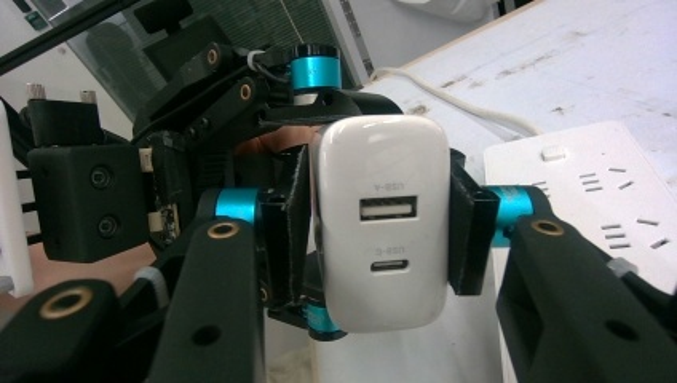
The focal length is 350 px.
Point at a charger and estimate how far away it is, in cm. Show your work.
Location: (379, 155)
Edges: (379, 115), (385, 329)
Apparent size = sqrt((385 - 379)^2 + (329 - 115)^2) = 214 px
True size ≈ 5.7 cm
Distance = focal length * true size / apparent size = 350 * 5.7 / 214 = 9.3 cm
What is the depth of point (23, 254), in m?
0.11
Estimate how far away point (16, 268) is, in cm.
10.9
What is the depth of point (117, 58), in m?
1.94
